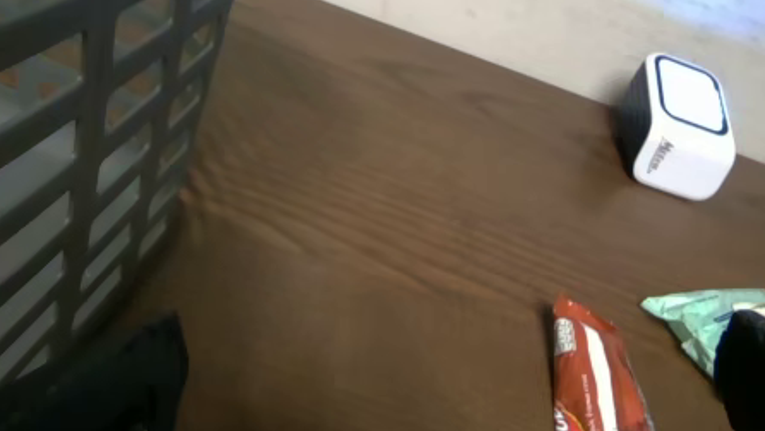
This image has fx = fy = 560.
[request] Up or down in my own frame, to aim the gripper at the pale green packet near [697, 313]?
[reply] down
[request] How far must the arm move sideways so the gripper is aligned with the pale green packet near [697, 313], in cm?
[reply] 16.1 right
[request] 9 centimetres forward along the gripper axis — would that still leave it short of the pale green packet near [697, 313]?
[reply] yes
